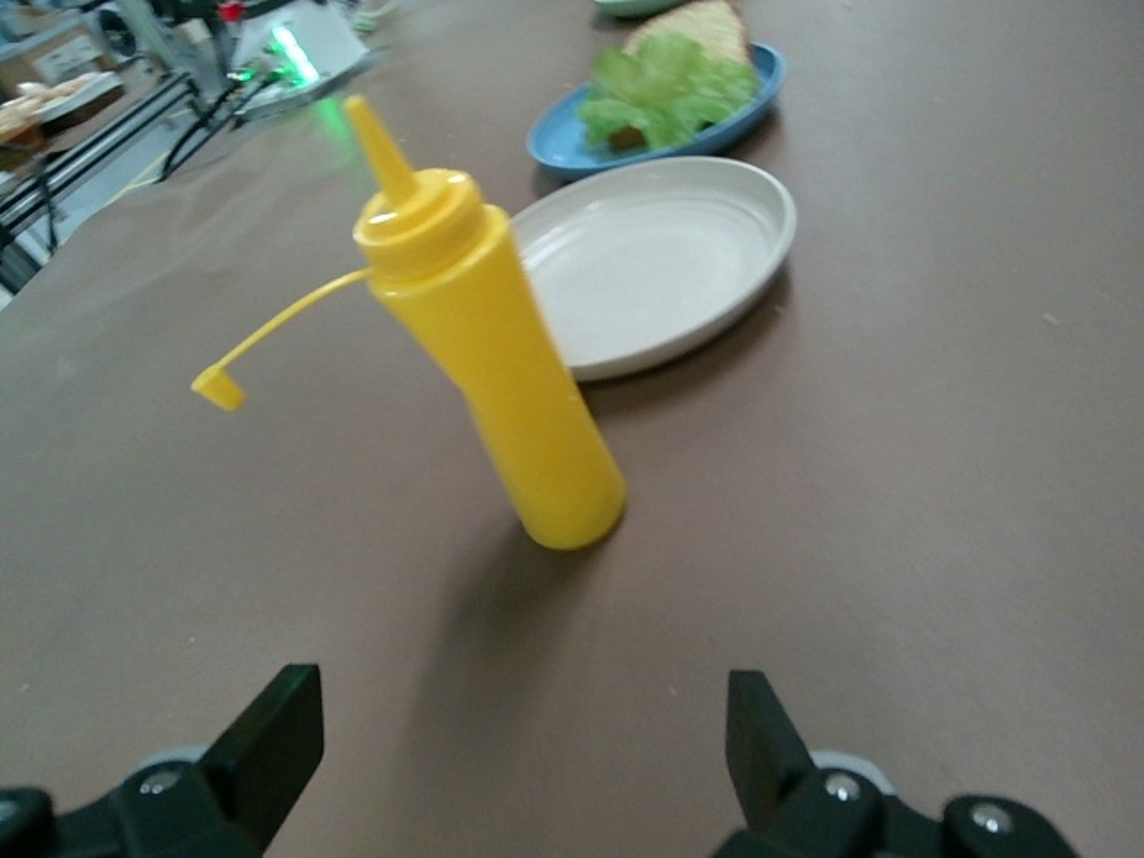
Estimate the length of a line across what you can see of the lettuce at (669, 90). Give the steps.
Real size ≈ 13.9 cm
Opposite edges: (581, 103), (757, 78)
Size in pixels = √((757 − 581)² + (103 − 78)²) = 178 px
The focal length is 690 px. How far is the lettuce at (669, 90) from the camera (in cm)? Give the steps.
Depth = focal length × real size ÷ size in pixels = 690 × 13.9 ÷ 178 = 53.9 cm
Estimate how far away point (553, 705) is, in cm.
23.9
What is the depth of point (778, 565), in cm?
24.9
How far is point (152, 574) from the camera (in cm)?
36.5
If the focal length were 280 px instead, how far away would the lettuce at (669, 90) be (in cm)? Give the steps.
Depth = focal length × real size ÷ size in pixels = 280 × 13.9 ÷ 178 = 21.9 cm
